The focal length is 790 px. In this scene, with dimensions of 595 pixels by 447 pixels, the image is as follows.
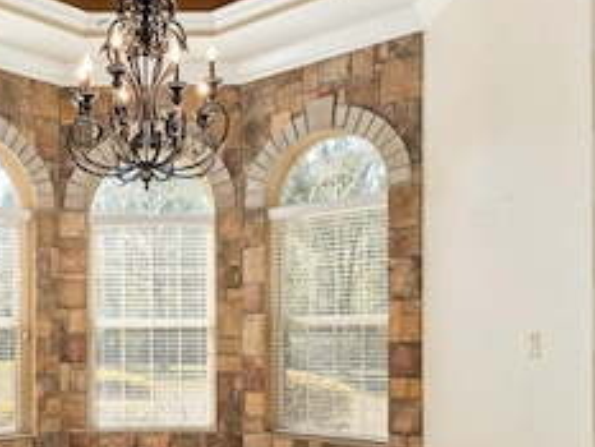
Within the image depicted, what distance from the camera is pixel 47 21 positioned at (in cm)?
490

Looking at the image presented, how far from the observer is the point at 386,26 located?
5165mm

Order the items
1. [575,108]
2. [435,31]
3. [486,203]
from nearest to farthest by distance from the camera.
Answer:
[575,108] → [486,203] → [435,31]

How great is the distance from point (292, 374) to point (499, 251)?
195 centimetres

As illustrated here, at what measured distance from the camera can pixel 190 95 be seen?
5.40m

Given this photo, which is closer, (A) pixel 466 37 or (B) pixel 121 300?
(A) pixel 466 37

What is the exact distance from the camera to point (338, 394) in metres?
5.19

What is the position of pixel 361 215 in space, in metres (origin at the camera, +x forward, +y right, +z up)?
(5.29, 0.37, 0.03)

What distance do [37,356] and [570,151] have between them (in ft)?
11.3

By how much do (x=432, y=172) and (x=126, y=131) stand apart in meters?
1.97

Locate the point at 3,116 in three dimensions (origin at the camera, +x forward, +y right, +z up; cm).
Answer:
(507, -193, 72)

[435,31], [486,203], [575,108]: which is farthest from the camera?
[435,31]

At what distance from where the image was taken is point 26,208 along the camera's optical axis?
5.24 meters

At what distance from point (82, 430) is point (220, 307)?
4.23ft

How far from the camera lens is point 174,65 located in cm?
335

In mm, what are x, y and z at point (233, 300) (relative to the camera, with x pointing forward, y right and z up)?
(5491, -453, -532)

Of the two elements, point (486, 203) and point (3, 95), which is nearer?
point (486, 203)

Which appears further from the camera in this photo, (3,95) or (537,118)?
(3,95)

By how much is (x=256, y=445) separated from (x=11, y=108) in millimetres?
2805

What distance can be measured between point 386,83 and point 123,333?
7.68 feet

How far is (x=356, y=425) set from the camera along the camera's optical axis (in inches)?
201

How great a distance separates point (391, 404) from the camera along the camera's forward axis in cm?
488

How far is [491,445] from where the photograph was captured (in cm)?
392
